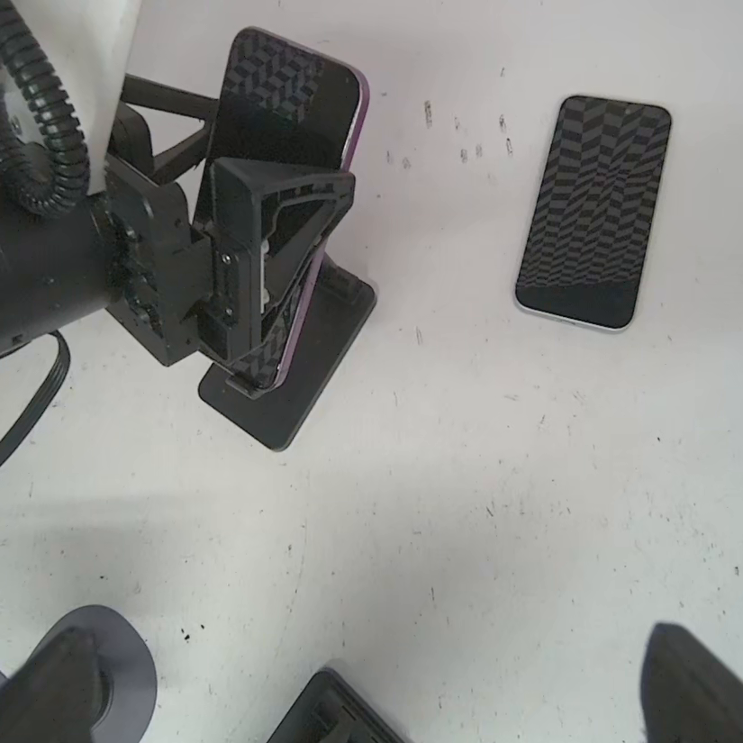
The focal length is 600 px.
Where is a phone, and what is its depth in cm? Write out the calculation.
Pixel: (583, 259)
Endpoints: (570, 319), (618, 101)
Size in pixels = sqrt((618 - 570)^2 + (319 - 101)^2) = 223 px
True size: about 15.2 cm
Depth = focal length * true size / size in pixels = 600 * 15.2 / 223 = 40.9 cm
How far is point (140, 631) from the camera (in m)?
0.353
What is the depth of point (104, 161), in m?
0.193
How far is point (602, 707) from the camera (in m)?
0.303
